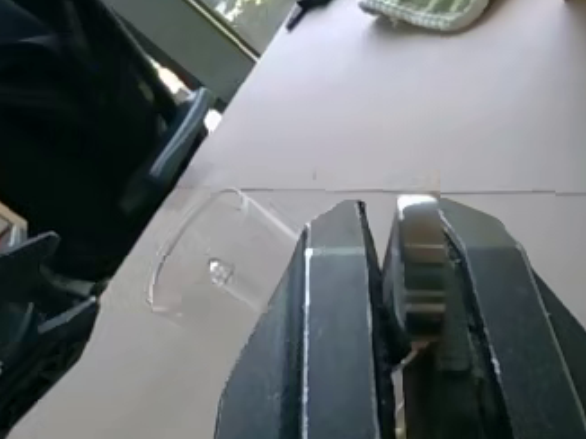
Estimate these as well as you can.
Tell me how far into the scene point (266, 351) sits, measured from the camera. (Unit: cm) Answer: Its depth is about 7.1cm.
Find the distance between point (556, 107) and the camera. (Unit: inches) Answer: It's 14.5in away.
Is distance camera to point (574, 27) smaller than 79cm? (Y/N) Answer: Y
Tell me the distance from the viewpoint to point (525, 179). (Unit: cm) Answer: 35.7cm, roughly.
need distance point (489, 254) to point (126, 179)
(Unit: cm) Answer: approx 92.8cm
